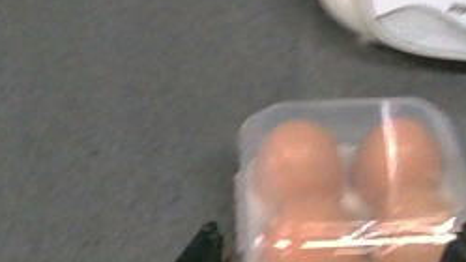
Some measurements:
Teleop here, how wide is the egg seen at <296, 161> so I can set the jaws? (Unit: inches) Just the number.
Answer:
1.6
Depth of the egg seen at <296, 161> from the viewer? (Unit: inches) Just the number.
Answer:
12.8
